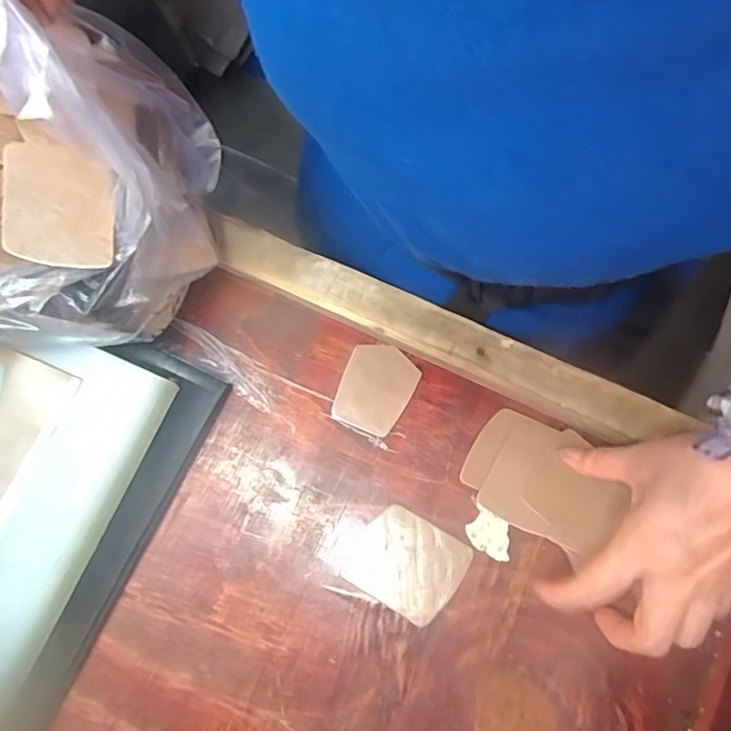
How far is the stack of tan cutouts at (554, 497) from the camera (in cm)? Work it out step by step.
Opposite edges: (477, 435), (615, 527)
Real span: about 10.5 cm
Span in pixels = sqrt((615 - 477)^2 + (527 - 435)^2) = 166 px
Focal length: about 550 px
Depth = focal length * real span / span in pixels = 550 * 10.5 / 166 = 34.8 cm
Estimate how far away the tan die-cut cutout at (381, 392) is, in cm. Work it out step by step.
Opposite edges: (395, 346), (356, 431)
Real span: about 6.4 cm
Span in pixels = sqrt((395 - 356)^2 + (431 - 346)^2) = 94 px
Depth = focal length * real span / span in pixels = 550 * 6.4 / 94 = 37.4 cm
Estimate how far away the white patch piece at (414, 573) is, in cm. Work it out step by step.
Opposite edges: (356, 534), (454, 595)
Real span: about 7.4 cm
Span in pixels = sqrt((454 - 356)^2 + (595 - 534)^2) = 115 px
Depth = focal length * real span / span in pixels = 550 * 7.4 / 115 = 35.4 cm
